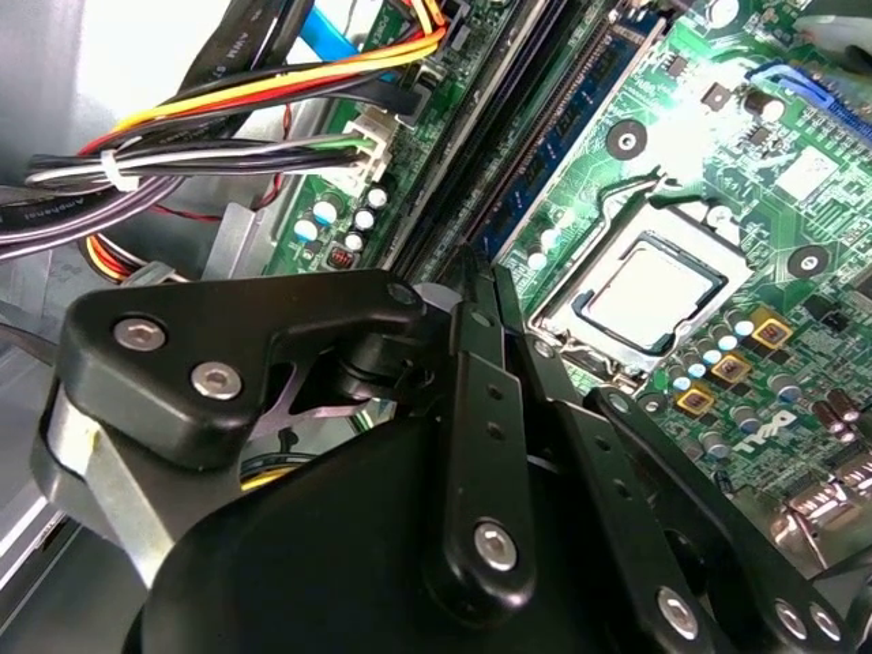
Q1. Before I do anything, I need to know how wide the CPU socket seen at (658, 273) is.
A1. Around 7 centimetres

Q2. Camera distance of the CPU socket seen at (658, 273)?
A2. Around 18 centimetres

